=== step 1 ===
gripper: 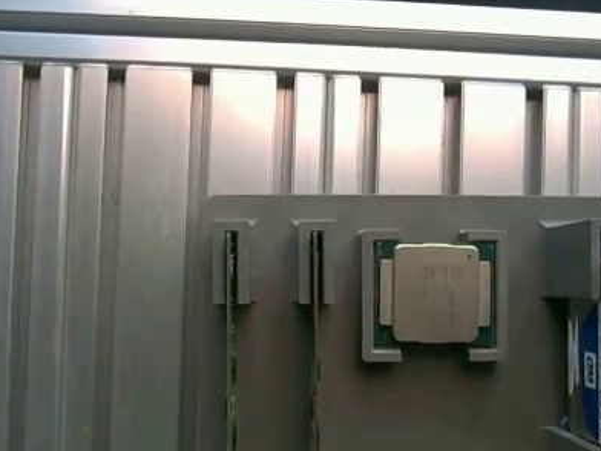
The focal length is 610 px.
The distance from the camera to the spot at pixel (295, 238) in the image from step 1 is 27.7 centimeters.
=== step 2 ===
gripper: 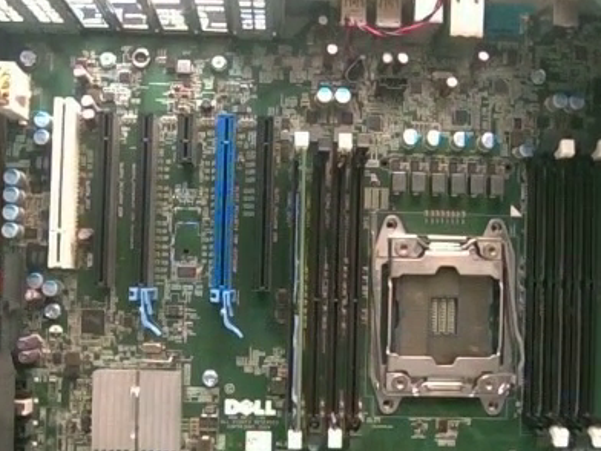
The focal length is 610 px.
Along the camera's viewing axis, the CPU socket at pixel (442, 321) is 31.9 centimeters out.
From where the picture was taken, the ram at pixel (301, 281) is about 31.4 centimeters away.
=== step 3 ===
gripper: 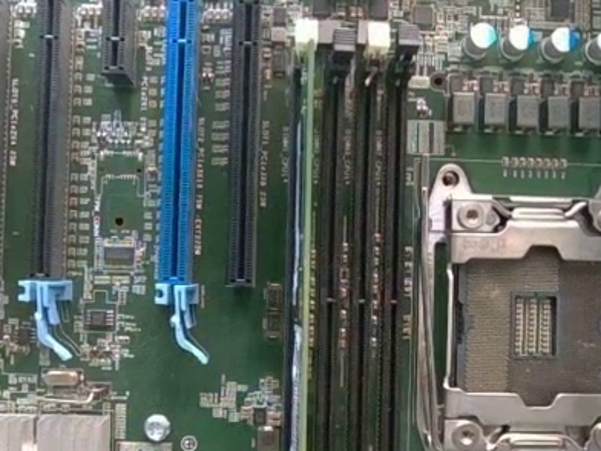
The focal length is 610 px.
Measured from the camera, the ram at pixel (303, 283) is 19.1 centimeters away.
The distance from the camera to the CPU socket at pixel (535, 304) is 19.9 centimeters.
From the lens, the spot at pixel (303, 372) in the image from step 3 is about 18.8 centimeters away.
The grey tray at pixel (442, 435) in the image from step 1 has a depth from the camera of 27.1 centimeters.
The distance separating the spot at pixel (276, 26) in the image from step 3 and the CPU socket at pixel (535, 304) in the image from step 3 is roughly 12.6 centimeters.
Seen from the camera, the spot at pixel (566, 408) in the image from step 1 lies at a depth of 27.5 centimeters.
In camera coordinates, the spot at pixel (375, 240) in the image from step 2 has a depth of 32.1 centimeters.
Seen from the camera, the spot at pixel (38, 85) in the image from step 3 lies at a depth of 19.2 centimeters.
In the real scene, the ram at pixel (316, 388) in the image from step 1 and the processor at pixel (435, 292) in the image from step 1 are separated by 6.7 centimeters, point to point.
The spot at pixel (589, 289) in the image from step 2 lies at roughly 32.5 centimeters from the camera.
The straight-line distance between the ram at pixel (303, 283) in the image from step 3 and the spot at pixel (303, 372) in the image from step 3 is 2.8 centimeters.
